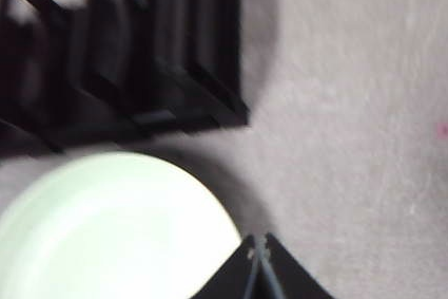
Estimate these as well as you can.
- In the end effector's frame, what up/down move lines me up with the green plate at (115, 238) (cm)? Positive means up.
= -8.8
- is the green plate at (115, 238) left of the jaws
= Yes
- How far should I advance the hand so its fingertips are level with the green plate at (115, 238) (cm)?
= 16.1
